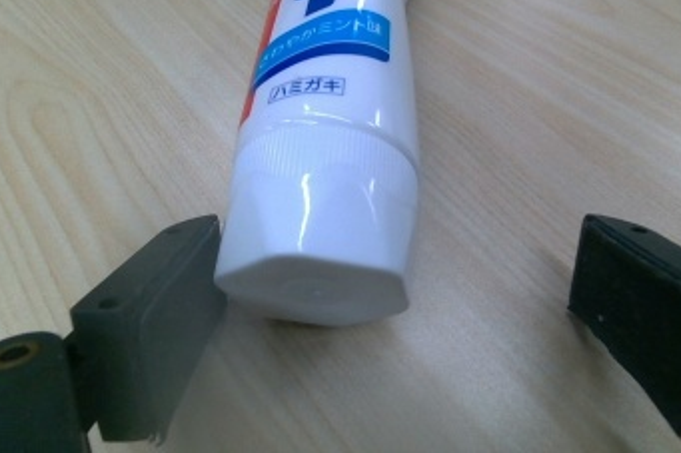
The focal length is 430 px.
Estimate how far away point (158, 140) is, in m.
0.126
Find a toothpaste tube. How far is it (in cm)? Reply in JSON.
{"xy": [314, 256], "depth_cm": 6.9}
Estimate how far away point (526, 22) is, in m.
0.149
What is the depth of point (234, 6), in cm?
15.4
